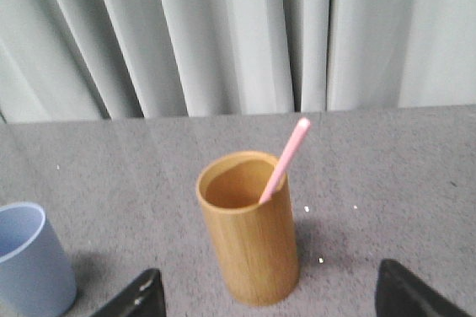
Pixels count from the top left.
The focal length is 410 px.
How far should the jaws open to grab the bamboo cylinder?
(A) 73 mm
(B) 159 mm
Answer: A
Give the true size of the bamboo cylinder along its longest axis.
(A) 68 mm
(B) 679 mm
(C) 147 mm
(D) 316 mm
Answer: C
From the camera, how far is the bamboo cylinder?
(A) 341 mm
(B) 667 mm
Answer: A
